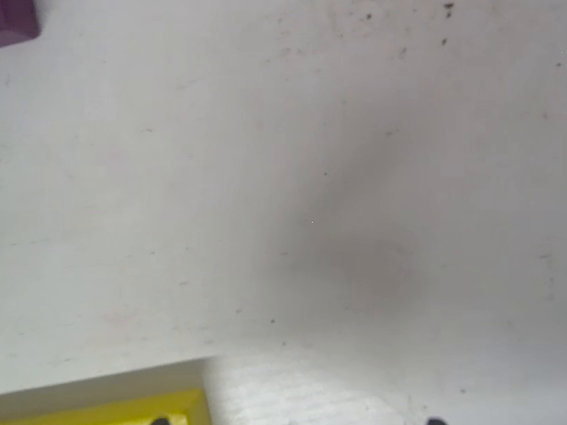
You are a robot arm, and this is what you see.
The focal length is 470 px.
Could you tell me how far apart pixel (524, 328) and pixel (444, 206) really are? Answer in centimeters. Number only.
3.8
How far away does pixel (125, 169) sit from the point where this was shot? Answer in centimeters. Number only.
14.1
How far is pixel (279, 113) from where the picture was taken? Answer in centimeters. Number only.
13.4
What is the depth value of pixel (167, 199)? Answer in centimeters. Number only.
14.1
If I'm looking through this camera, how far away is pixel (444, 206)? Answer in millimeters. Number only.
131
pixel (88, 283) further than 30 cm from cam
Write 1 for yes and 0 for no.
0
